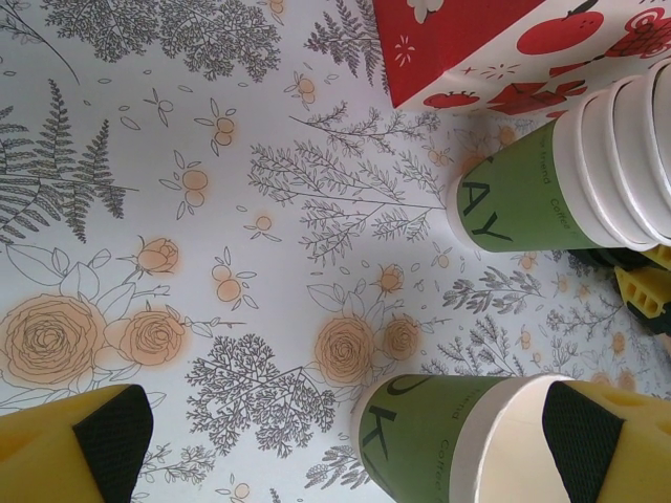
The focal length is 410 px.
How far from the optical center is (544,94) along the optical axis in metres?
0.282

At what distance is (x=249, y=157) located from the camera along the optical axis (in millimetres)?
233

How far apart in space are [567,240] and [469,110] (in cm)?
12.9

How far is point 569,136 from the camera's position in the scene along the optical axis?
202 millimetres

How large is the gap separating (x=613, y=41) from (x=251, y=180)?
21.3 cm

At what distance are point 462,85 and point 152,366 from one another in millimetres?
240

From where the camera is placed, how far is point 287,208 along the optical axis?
24.0 cm

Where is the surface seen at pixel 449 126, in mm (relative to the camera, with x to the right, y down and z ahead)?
(84, -97, 312)

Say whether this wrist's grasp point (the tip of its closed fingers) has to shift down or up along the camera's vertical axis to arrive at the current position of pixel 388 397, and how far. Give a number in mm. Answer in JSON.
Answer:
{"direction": "down", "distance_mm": 43}

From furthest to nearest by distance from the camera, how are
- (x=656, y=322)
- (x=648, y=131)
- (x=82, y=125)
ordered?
(x=656, y=322)
(x=82, y=125)
(x=648, y=131)

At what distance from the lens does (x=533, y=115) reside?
339 millimetres

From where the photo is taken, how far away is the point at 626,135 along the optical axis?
0.178 m

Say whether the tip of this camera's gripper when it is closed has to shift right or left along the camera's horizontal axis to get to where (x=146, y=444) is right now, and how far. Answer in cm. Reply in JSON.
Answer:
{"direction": "left", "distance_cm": 4.7}

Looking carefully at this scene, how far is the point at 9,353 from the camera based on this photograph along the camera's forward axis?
17.1 centimetres

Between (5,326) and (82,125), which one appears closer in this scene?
(5,326)

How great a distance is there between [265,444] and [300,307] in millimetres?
75

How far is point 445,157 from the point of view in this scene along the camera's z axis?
12.03 inches

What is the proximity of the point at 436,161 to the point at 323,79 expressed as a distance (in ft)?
0.331

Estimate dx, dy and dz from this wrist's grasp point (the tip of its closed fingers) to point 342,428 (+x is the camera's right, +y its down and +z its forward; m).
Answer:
(0.000, 0.068, 0.144)

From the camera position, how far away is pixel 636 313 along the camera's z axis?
1.173 feet

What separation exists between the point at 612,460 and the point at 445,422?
10.2 cm

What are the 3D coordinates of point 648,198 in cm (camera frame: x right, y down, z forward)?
(13.7, -2.4, 17.8)

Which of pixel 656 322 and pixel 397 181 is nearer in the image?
pixel 397 181

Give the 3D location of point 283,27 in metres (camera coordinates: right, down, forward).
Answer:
(-0.035, -0.141, 0.256)

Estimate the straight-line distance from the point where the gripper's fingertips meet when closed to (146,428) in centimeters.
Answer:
4.7

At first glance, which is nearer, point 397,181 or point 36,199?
point 36,199

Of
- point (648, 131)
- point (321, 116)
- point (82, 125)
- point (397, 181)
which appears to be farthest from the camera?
point (397, 181)
